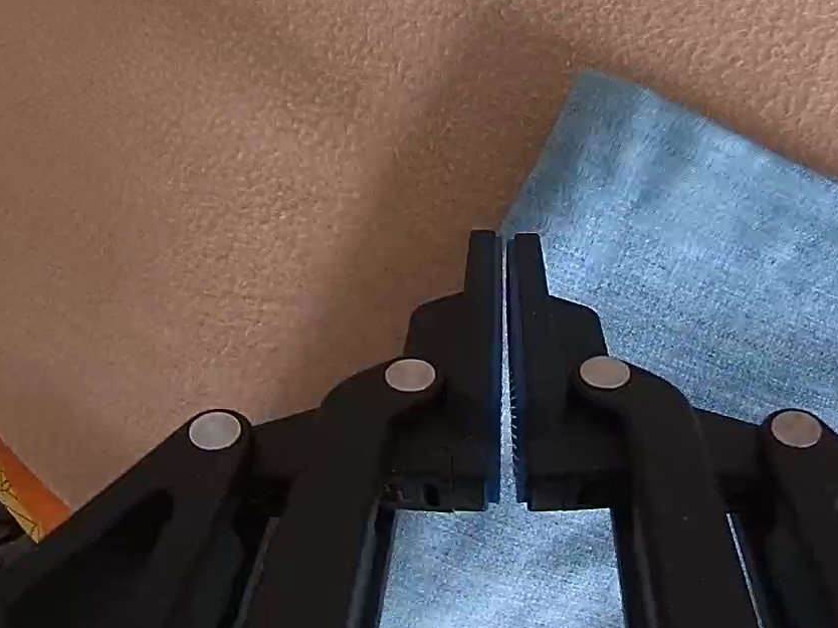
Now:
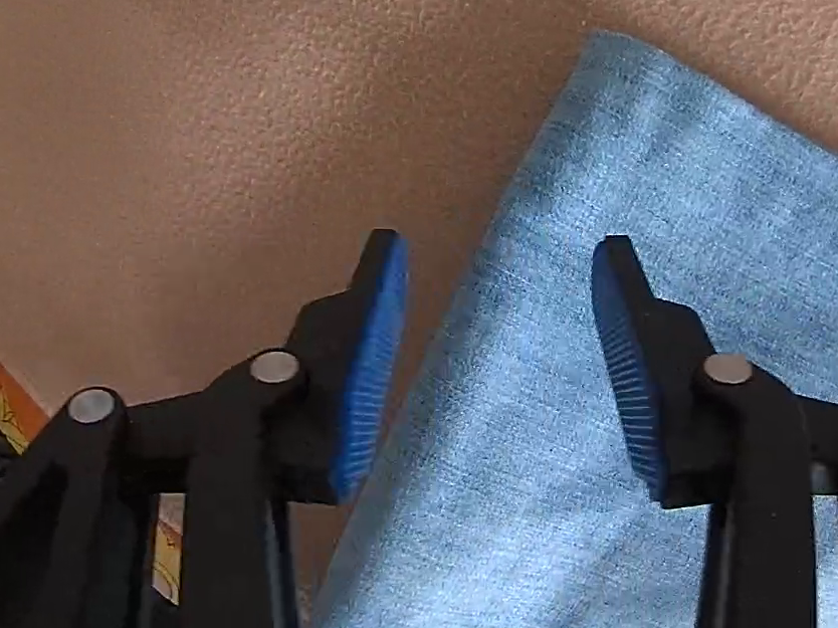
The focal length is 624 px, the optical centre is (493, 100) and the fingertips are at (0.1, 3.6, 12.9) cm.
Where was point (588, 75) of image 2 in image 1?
[573, 121]
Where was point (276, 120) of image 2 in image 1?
[257, 180]
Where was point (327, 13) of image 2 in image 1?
[302, 68]
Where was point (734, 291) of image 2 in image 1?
[739, 333]
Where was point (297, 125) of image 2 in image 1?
[279, 184]
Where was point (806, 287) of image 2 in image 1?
[815, 322]
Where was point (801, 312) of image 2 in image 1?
[811, 348]
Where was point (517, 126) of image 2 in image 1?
[505, 177]
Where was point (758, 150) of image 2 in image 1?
[756, 187]
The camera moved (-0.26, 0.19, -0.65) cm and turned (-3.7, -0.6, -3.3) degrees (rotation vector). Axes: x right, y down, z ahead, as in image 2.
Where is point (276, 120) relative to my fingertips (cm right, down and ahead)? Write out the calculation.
Match in image 1: (257, 180)
Lens distortion: too large to triangulate
Depth by eye ≈ 17.4 cm
Right of the camera ≈ -6.3 cm
Down from the camera ≈ 0.6 cm
From the fingertips = (right, down, depth) − fingertips = (-6.3, 0.6, 17.4) − (0.1, 3.6, 12.9) = (-6.4, -3.0, 4.5) cm
Between the fingers? no
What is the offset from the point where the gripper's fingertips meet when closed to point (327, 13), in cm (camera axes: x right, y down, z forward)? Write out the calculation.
Match in image 1: (302, 68)
Lens distortion: small
Without the rotation = (302, 68) rotated by (3.7, 0.6, 3.3) degrees = (311, 17)
Shift in x = 311 − 327 = -16 px
Pixels from centre = 311 − 493 = -182 px
Depth = (focal length × move right − pixels from centre × move ahead) ÷ shift = (624 × (-0.26) − (-182) × (-0.65)) ÷ (-16) = (-162.24 − 118.3) ÷ (-16) = -280.54 ÷ (-16) = 17.5 cm
Right of the camera ≈ -4.8 cm
Down from the camera ≈ -2.5 cm
From the fingertips = (right, down, depth) − fingertips = (-4.8, -2.5, 17.5) − (0.1, 3.6, 12.9) = (-4.9, -6.1, 4.6) cm
Between the fingers? no
